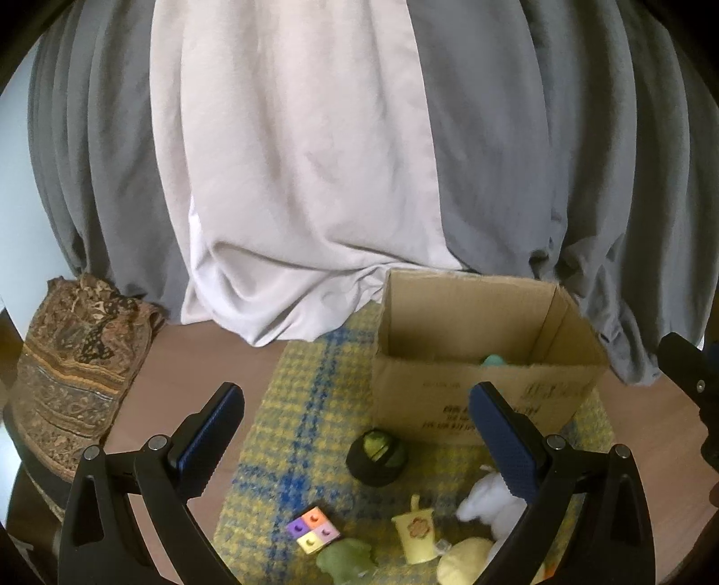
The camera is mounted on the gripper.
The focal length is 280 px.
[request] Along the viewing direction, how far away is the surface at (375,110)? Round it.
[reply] The surface at (375,110) lies at roughly 0.29 m from the camera.
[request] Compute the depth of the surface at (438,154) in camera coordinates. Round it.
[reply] The depth of the surface at (438,154) is 0.38 m.
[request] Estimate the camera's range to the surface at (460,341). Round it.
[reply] The estimated depth of the surface at (460,341) from the camera is 0.37 m.
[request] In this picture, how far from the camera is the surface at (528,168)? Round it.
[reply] The distance between the lens and the surface at (528,168) is 0.30 m.
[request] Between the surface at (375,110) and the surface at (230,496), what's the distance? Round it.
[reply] The vector from the surface at (375,110) to the surface at (230,496) has a length of 0.51 m.
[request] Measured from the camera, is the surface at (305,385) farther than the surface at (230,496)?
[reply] Yep.
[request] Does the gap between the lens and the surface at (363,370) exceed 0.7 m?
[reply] Nope.
